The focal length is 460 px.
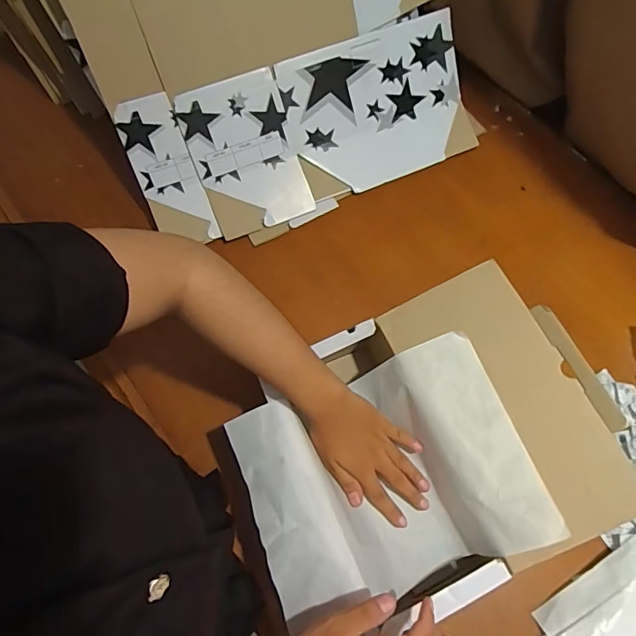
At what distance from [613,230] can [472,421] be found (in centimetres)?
42.6

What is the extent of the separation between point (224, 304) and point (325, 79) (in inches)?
16.68

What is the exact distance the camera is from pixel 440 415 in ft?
1.545

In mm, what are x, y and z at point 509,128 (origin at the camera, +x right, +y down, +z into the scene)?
(308, -306, 749)

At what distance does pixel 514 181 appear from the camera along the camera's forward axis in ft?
2.281

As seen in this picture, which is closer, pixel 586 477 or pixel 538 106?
pixel 586 477

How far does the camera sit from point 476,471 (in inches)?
17.79

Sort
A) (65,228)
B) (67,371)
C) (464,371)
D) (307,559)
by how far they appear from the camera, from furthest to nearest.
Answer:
(464,371), (307,559), (65,228), (67,371)

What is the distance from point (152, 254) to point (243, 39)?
488mm

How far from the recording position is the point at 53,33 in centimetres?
61.5

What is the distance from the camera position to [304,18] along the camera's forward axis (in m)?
0.672

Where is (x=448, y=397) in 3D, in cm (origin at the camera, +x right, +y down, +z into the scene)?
(13.2, 8.1, 47.2)

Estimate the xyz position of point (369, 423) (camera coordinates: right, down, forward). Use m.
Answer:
(0.053, 0.110, 0.483)

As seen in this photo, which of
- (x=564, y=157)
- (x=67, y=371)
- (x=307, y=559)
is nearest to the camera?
(x=67, y=371)

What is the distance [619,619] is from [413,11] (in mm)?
796

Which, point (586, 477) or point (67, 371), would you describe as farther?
point (586, 477)

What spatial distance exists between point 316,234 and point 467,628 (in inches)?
20.26

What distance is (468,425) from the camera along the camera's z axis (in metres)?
0.459

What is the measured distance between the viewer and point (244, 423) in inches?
18.58

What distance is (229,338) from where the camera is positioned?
39.9cm

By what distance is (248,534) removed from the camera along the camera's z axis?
1.695 feet

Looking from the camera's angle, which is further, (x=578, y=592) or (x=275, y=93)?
(x=275, y=93)

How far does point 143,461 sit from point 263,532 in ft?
0.627
